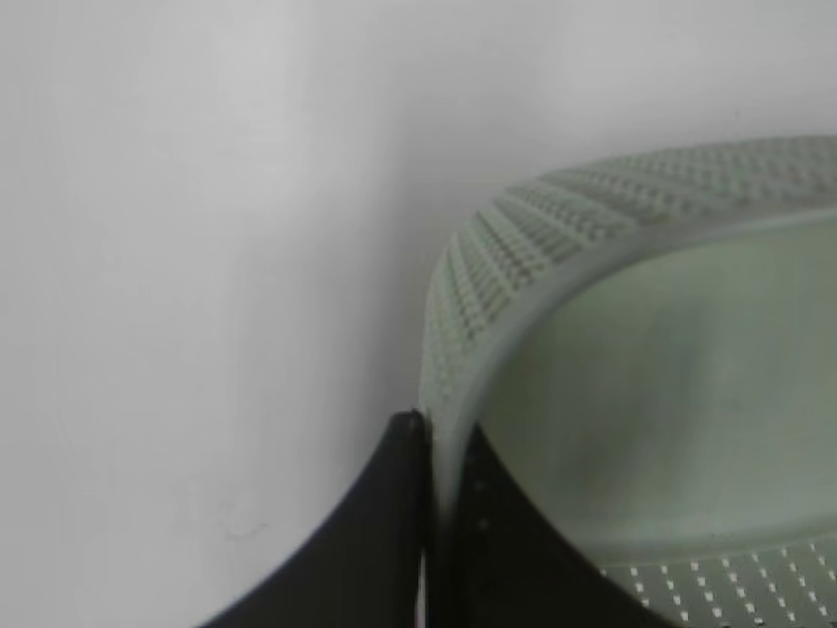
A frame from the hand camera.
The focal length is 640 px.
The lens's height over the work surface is 23 cm.
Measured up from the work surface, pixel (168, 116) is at 0 cm.
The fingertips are 12 cm off the work surface.
